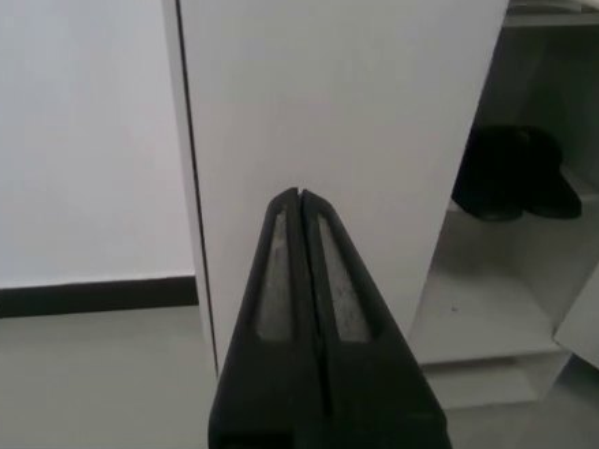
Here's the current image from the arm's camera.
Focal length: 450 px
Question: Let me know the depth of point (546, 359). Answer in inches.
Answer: About 29 in.

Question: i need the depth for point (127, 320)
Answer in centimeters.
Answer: About 82 cm.

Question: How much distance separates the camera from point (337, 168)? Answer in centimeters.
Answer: About 40 cm.

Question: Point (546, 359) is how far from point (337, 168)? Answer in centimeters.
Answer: About 54 cm.

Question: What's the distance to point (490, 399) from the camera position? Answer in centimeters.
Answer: About 75 cm.

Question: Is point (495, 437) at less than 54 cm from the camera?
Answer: No.

